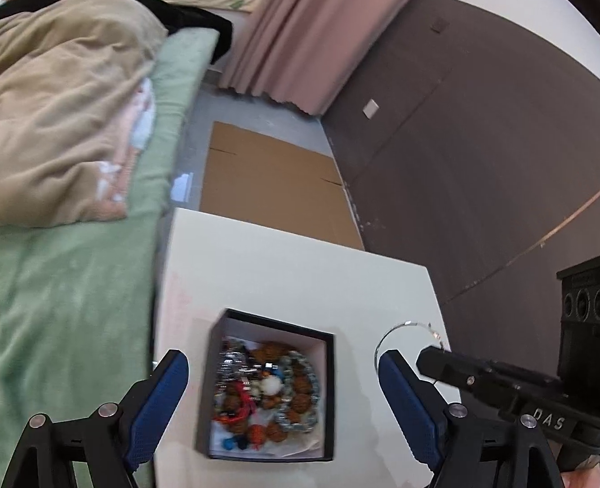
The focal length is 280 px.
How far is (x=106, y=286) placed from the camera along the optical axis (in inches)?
8.60

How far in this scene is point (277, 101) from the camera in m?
1.564

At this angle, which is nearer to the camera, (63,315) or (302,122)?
(63,315)

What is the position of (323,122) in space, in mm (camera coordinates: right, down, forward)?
(166, -816, 1721)

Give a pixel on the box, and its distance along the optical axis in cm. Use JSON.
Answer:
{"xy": [327, 396], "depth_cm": 21.1}

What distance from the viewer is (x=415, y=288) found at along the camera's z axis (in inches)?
17.55

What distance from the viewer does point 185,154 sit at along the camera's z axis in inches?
39.75

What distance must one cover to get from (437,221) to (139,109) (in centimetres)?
90.6

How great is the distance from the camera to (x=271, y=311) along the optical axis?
0.965ft

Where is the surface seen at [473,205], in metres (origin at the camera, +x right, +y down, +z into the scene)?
(0.554, -0.137, 0.757)

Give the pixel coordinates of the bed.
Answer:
(32,324)

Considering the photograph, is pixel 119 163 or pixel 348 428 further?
pixel 119 163

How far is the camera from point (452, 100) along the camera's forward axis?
33.60 inches

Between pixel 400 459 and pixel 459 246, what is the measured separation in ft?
2.313

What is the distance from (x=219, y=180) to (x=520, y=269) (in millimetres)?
1055

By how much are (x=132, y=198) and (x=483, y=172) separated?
926 mm

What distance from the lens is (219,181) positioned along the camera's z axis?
39.73 inches

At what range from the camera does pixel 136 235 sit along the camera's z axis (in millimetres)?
267

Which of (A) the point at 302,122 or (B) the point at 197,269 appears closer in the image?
(B) the point at 197,269
